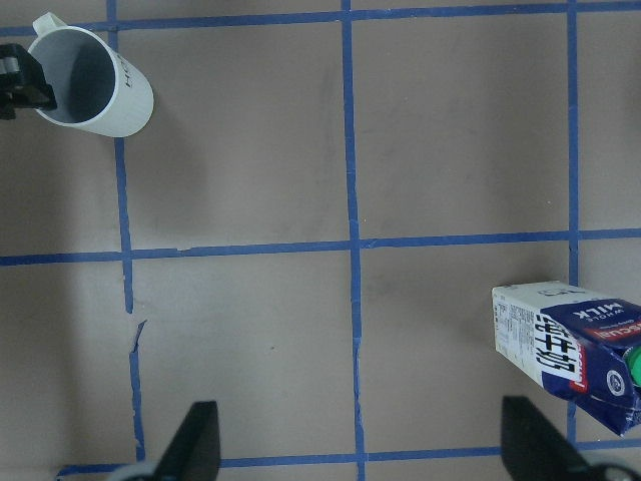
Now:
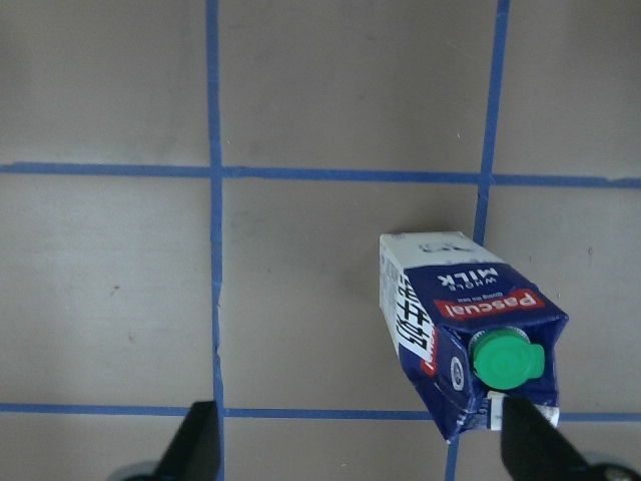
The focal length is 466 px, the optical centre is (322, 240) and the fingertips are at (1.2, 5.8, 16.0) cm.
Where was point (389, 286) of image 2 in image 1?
[518, 327]
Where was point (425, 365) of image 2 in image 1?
[574, 384]
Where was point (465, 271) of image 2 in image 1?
[593, 306]
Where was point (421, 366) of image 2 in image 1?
[570, 386]
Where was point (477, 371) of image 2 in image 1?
[633, 378]
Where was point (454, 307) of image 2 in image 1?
[600, 332]
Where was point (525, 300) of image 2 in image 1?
out of view
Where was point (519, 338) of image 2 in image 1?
out of view
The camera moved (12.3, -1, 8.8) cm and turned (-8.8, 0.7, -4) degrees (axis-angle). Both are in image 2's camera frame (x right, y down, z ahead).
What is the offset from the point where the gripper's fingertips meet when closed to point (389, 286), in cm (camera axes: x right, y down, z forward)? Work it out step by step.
In image 1: (518, 327)
Lens distortion: small
With the camera's turn undone = (518, 327) rotated by (8.8, -0.7, 4) degrees = (504, 267)
Disparity in x = 504 - 389 = 115 px
Pixels from centre = 504 - 322 = 182 px
Depth = (focal length · move right - pixels from centre · move ahead) / disparity = (466 · 12.3 - 182 · 8.8) / 115 = (5731.8 - 1601.6) / 115 = 4130.2 / 115 = 35.9 cm
Right of the camera = (x - centre x) · depth / focal length = (389 - 322) · 35.9 / 466 = 5.2 cm
Down from the camera = (y - centre y) · depth / focal length = (286 - 240) · 35.9 / 466 = 3.5 cm
From the fingertips = (right, down, depth) - fingertips = (5.2, 3.5, 35.9) - (1.2, 5.8, 16.0) = (4.0, -2.3, 19.9) cm
Would closing now pinch that exact spot? no
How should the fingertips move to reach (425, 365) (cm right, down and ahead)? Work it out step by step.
In image 1: (574, 384)
Lens distortion: small
With the camera's turn undone = (574, 384) rotated by (8.8, -0.7, 4) degrees = (550, 324)
Disparity in x = 550 - 425 = 125 px
Pixels from centre = 550 - 322 = 228 px
Depth = (focal length · move right - pixels from centre · move ahead) / disparity = (466 · 12.3 - 228 · 8.8) / 125 = (5731.8 - 2006.4) / 125 = 3725.4 / 125 = 29.8 cm
Right of the camera = (x - centre x) · depth / focal length = (425 - 322) · 29.8 / 466 = 6.6 cm
Down from the camera = (y - centre y) · depth / focal length = (365 - 240) · 29.8 / 466 = 8.0 cm
From the fingertips = (right, down, depth) - fingertips = (6.6, 8.0, 29.8) - (1.2, 5.8, 16.0) = (5.4, 2.2, 13.8) cm
Would closing now pinch that exact spot? no
